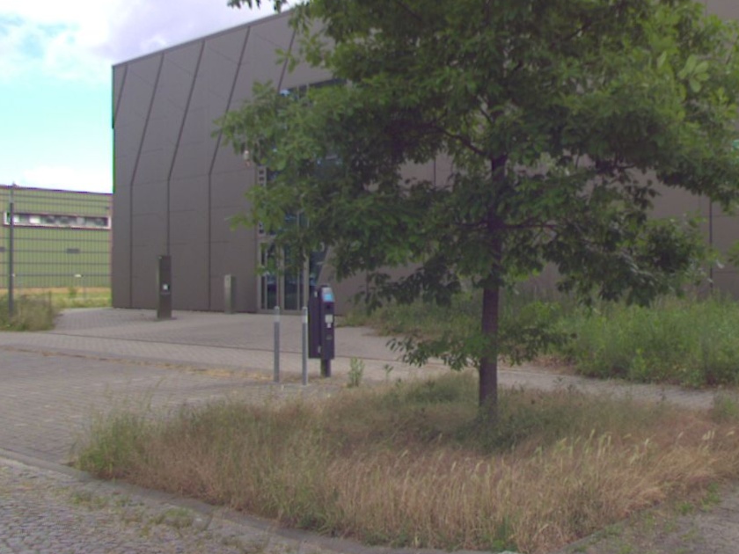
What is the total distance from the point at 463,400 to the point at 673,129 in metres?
5.30

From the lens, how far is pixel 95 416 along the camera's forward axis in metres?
10.9

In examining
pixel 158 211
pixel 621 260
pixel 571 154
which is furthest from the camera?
pixel 158 211

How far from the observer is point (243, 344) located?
19.9 m

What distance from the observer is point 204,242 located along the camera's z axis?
1292 inches

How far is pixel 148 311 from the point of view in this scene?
116 feet

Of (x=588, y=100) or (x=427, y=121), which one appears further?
(x=427, y=121)

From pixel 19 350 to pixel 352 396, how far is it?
1287 centimetres

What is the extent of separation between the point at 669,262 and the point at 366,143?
3043mm

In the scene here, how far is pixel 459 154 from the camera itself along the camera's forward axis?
8585 mm

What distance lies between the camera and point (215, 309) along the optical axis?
32171mm

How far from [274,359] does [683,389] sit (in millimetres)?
7968

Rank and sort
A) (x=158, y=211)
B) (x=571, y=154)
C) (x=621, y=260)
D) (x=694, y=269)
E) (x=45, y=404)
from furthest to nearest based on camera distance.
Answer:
(x=158, y=211) > (x=45, y=404) > (x=694, y=269) > (x=621, y=260) > (x=571, y=154)

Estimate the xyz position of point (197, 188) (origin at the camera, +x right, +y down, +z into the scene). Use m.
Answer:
(-6.32, -3.22, 33.50)

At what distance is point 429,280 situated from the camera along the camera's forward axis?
288 inches

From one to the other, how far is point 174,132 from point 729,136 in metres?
29.6

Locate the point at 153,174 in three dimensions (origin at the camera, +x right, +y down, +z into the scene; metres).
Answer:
(-8.36, -3.93, 35.32)

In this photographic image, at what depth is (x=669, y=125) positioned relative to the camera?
18.7 ft

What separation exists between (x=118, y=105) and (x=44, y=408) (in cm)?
2771

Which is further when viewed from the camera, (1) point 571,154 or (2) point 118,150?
(2) point 118,150

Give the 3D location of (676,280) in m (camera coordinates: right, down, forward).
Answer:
(2.62, 0.03, 7.25)

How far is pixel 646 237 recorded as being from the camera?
811cm

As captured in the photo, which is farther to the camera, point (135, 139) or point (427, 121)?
point (135, 139)
